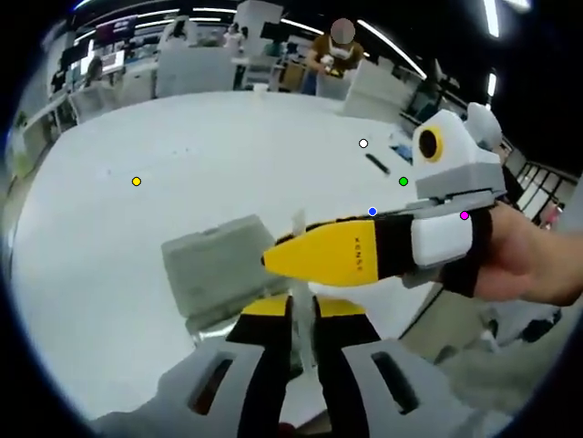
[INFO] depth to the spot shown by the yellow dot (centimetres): 31.3
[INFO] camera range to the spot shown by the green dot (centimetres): 64.3
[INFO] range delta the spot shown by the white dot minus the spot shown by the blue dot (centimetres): 32.0
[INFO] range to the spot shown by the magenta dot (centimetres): 6.3
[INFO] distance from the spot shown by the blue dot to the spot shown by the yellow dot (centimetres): 56.1
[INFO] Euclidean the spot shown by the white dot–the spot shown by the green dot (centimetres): 25.5
